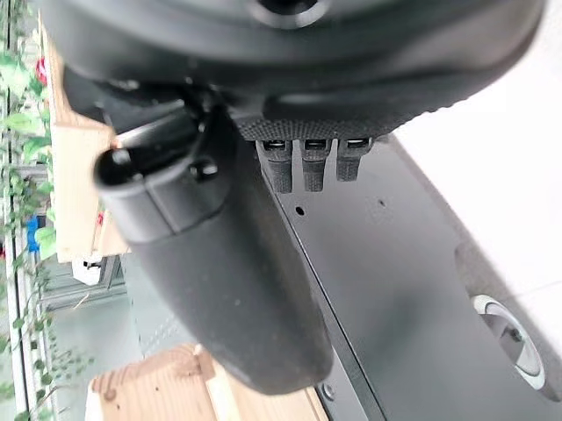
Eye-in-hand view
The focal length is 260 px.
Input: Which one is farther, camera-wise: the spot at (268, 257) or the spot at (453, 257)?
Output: the spot at (453, 257)
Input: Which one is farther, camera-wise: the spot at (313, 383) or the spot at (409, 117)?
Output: the spot at (313, 383)
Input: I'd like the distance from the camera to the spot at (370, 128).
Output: 7.3cm
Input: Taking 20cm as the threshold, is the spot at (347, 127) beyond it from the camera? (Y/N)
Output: N
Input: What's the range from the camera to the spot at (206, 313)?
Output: 6.0cm
